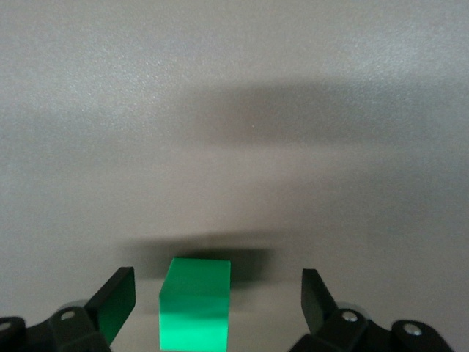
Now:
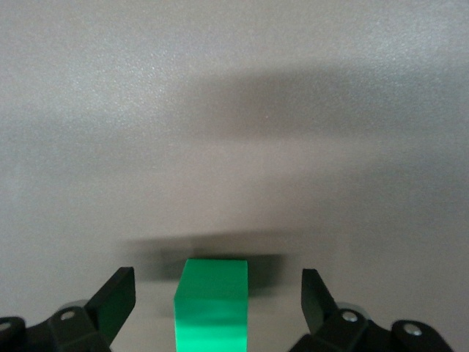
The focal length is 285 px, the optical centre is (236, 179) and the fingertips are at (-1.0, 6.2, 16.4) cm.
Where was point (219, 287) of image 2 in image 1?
[203, 284]
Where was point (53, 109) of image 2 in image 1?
[49, 110]
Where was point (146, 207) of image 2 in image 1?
[135, 207]
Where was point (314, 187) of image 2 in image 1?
[294, 193]
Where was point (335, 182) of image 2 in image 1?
[315, 189]
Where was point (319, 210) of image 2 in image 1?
[299, 214]
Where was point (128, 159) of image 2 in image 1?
[120, 160]
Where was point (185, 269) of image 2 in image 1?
[171, 268]
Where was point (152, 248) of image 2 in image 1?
[140, 247]
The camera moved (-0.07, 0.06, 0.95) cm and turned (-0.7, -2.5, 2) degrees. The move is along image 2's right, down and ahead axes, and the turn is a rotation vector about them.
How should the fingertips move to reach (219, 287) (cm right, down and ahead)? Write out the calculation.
In image 1: (203, 284)
Lens distortion: small
Corrected for the turn = (203, 284) rotated by (0.7, 2.5, -2) degrees = (219, 281)
Shift in y = 281 - 287 = -6 px, too small to triangulate
Depth by eye ≈ 13.8 cm
Right of the camera = (x - centre x) × depth / focal length = (219 - 236) × 13.8 / 285 = -0.8 cm
Down from the camera = (y - centre y) × depth / focal length = (287 - 179) × 13.8 / 285 = 5.2 cm
Offset = (right, down, depth) - fingertips = (-0.8, 5.2, 13.8) - (-1.0, 6.2, 16.4) = (0.2, -1.0, -2.6) cm
Between the fingers? maybe
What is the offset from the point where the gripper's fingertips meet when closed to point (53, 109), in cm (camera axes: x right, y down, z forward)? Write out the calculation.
In image 1: (49, 110)
Lens distortion: small, but there's too little parallax to triangulate reliably
Depth by eye ≈ 14.5 cm
Right of the camera = (x - centre x) × depth / focal length = (53 - 236) × 14.5 / 285 = -9.3 cm
Down from the camera = (y - centre y) × depth / focal length = (109 - 179) × 14.5 / 285 = -3.6 cm
Offset = (right, down, depth) - fingertips = (-9.3, -3.6, 14.5) - (-1.0, 6.2, 16.4) = (-8.3, -9.8, -1.9) cm
Between the fingers? no
